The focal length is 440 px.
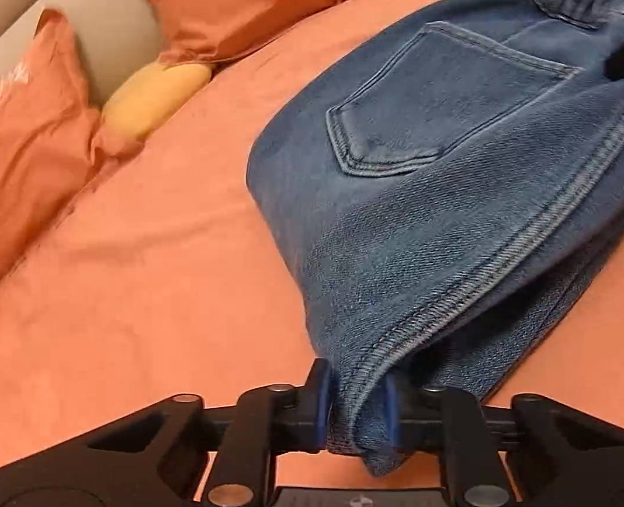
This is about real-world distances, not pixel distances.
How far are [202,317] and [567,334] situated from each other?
0.864 ft

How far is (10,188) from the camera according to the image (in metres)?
0.682

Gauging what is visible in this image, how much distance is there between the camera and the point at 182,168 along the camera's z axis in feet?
1.783

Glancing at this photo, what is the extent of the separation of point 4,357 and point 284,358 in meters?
0.550

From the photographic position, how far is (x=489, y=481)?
0.196 ft

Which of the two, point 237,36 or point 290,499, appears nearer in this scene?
point 290,499

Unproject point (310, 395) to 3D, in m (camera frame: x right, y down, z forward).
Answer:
(-0.001, 0.036, 0.108)

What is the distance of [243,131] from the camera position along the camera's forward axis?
51.3 centimetres

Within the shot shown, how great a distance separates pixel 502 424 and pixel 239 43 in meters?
0.782

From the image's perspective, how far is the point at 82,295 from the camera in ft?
1.611

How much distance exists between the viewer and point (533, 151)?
0.543ft

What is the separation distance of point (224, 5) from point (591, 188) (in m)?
0.739

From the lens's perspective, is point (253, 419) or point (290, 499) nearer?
point (290, 499)

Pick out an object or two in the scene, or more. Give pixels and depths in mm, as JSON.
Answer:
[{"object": "orange bedsheet", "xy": [124, 284], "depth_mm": 442}]

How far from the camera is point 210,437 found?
9.2cm

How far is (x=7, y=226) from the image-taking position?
69.7 centimetres

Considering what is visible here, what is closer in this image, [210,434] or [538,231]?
[210,434]

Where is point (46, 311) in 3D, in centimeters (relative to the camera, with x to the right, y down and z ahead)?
(-38.1, 7.8, 53.1)
